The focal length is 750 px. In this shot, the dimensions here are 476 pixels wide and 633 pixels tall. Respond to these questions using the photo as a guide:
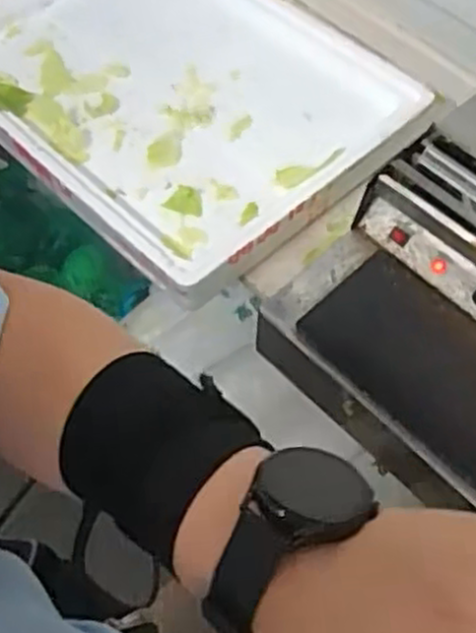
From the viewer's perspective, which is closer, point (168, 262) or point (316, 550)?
point (316, 550)

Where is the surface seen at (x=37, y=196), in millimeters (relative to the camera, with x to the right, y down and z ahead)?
(-504, -304, 1904)

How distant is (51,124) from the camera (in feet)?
3.320

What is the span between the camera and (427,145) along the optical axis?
2.580 ft

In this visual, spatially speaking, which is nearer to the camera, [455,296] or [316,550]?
[316,550]

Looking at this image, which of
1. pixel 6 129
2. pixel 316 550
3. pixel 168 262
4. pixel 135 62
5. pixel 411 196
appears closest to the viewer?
pixel 316 550

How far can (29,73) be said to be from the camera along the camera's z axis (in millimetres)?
1071

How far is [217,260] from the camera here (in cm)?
85.5

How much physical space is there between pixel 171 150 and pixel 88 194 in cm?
12.9

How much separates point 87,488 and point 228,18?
3.022 feet

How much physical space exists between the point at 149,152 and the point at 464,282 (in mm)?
450

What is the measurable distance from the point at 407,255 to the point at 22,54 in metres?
0.653

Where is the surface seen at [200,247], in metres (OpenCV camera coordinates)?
(-0.045, -0.083, 0.898)

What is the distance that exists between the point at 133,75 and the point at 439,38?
438mm

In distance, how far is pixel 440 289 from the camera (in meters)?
0.761

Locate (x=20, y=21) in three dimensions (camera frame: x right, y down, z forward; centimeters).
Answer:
(-31.9, -43.3, 110.1)

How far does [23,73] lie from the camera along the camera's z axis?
107.4cm

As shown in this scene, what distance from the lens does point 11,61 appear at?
1087 mm

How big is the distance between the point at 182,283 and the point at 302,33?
17.99 inches

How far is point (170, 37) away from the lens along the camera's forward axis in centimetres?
108.1

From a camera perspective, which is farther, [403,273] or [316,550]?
[403,273]

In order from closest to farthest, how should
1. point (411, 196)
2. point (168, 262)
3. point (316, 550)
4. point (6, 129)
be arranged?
point (316, 550) < point (411, 196) < point (168, 262) < point (6, 129)

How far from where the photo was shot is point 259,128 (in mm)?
995
